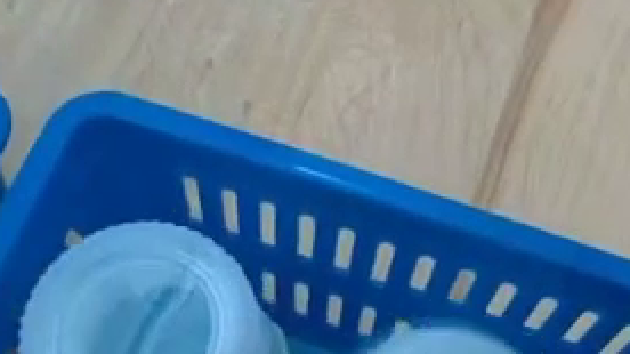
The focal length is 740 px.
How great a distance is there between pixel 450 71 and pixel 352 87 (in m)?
0.026

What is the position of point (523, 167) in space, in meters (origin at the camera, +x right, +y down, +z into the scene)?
(0.052, -0.002, 0.182)

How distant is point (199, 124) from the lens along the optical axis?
118 mm

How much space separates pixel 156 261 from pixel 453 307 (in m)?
0.051

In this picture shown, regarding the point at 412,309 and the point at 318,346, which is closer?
the point at 412,309

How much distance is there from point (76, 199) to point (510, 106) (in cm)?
11.4

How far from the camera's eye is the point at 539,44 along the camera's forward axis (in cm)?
19.8

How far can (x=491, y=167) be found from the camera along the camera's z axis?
18.2cm

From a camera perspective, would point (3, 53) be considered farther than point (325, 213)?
Yes

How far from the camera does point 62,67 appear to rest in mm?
193

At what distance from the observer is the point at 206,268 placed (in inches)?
4.10

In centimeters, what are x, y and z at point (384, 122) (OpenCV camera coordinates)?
(1.8, -1.3, 18.7)

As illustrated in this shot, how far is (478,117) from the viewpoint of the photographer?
18.8cm

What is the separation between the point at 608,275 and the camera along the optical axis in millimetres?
106

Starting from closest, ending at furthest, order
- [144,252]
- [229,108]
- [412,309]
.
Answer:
[144,252] → [412,309] → [229,108]

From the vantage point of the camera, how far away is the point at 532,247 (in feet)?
0.354

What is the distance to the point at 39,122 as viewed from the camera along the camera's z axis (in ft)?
0.608

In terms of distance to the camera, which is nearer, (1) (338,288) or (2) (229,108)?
(1) (338,288)

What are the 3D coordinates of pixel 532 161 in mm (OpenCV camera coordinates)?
(54, -4, 182)

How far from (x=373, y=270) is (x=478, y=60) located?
0.088m

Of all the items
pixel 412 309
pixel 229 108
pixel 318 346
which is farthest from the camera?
pixel 229 108

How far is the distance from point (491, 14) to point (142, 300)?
0.447ft
